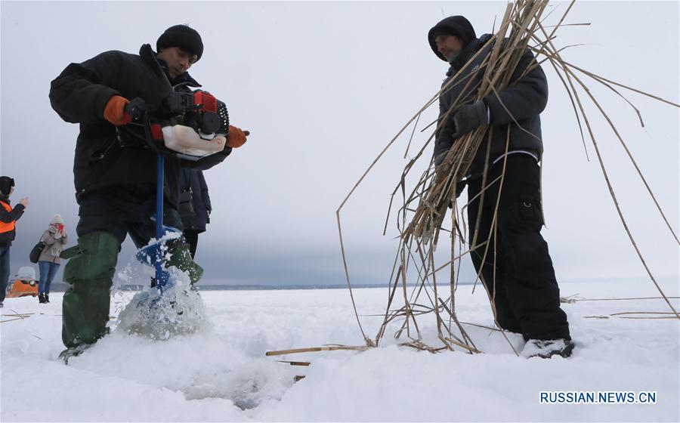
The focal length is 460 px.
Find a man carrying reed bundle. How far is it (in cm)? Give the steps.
Position in the image: (509, 176)
Endpoints: (461, 16), (545, 357)
Apparent size = sqrt((545 - 461)**2 + (357 - 16)**2) = 351 px
Physical size ~ 172.3 cm
Distance from the camera = focal length * physical size / apparent size = 460 * 172.3 / 351 = 225.8 cm
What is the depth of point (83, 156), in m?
2.496
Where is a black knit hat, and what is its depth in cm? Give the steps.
Position in the image: (181, 39)
Endpoints: (158, 37), (202, 43)
Apparent size = sqrt((202 - 158)**2 + (43 - 37)**2) = 44 px
Physical size ~ 27.6 cm
Distance from the camera = focal length * physical size / apparent size = 460 * 27.6 / 44 = 288.5 cm
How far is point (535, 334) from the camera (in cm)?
204.2
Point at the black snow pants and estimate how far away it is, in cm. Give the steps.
Position in the image: (516, 250)
Endpoints: (498, 161), (534, 338)
Apparent size = sqrt((534 - 498)**2 + (338 - 161)**2) = 181 px
Physical size ~ 86.5 cm
Distance from the camera = focal length * physical size / apparent size = 460 * 86.5 / 181 = 219.8 cm
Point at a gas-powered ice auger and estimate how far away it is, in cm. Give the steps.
Position in the image: (177, 139)
Endpoints: (156, 285), (187, 92)
Apparent size = sqrt((187 - 156)**2 + (285 - 92)**2) = 195 px
Physical size ~ 105.7 cm
Distance from the camera = focal length * physical size / apparent size = 460 * 105.7 / 195 = 249.3 cm
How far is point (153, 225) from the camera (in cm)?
265.3
